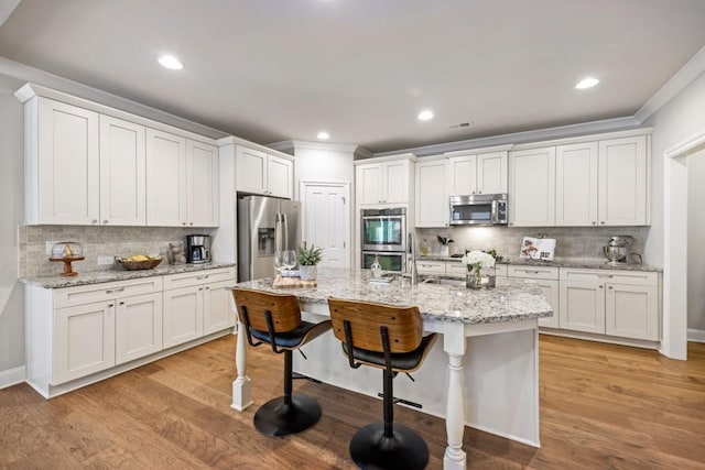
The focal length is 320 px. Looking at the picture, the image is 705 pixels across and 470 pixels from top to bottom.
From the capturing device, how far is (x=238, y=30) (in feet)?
7.09

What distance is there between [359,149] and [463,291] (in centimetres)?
361

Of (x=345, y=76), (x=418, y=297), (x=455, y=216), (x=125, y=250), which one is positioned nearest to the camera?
(x=418, y=297)

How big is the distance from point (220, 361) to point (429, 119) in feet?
11.7

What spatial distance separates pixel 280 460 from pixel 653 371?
130 inches

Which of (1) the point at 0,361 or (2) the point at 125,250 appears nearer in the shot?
(1) the point at 0,361

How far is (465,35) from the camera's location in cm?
221

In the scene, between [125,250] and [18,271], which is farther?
[125,250]

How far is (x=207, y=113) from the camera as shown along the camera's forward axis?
12.1 ft

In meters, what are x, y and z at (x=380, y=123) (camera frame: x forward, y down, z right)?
(4.04, -1.42, 0.36)

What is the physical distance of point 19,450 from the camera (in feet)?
6.07

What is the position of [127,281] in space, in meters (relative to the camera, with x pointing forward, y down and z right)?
(2.83, 0.41, -2.02)

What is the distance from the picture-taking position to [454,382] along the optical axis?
161cm

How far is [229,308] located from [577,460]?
3.53 metres

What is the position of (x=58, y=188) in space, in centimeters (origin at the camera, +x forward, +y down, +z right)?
(263, -38, -244)

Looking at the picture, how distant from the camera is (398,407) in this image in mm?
2287

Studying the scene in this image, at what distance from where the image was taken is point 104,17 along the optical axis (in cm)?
202

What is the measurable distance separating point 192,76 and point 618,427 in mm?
4157

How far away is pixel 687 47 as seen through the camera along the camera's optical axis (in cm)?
235

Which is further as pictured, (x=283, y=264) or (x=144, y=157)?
(x=144, y=157)

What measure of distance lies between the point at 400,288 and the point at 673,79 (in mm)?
3133

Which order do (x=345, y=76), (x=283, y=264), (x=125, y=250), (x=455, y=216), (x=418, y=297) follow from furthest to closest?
(x=455, y=216) > (x=125, y=250) > (x=345, y=76) > (x=283, y=264) > (x=418, y=297)

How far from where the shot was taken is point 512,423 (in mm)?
1923
